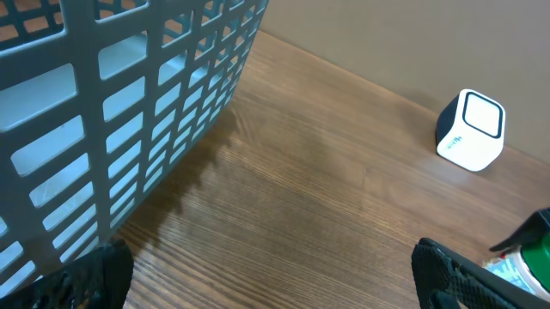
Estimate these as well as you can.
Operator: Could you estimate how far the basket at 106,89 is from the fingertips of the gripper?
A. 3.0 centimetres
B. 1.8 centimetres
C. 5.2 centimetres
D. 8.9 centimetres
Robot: D
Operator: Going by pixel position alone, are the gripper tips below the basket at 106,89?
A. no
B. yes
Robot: B
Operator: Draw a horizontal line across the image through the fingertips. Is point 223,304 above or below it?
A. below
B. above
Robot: A
